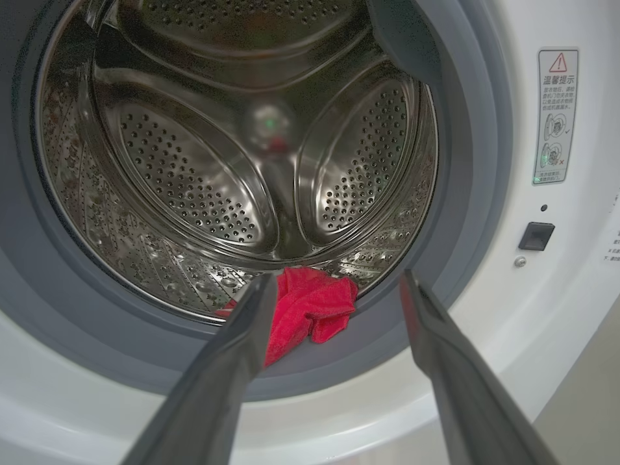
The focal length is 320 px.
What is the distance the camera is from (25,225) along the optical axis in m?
0.219

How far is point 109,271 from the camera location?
29.7cm

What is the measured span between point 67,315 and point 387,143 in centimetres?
47.1

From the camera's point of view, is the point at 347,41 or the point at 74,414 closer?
the point at 74,414

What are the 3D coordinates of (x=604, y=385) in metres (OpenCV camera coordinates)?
(0.719, 0.374, 0.652)

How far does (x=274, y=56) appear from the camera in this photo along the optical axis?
470mm

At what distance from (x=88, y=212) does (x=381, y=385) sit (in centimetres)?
43.0

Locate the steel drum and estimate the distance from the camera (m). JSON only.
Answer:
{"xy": [193, 180], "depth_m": 0.563}

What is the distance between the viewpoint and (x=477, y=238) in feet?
0.688

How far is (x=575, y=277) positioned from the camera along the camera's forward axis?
215 mm

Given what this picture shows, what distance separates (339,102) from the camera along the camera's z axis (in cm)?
50.2

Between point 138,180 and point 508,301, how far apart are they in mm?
567

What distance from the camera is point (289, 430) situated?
11.43 inches

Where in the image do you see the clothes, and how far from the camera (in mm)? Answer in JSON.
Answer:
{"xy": [313, 304], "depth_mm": 276}

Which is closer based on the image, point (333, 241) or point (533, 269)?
point (533, 269)

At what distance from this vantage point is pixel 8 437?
0.237 meters

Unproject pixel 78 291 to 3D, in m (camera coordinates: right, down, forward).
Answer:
(-0.170, 0.044, 0.249)

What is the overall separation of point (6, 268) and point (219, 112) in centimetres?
37.8

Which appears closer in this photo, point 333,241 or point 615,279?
point 615,279
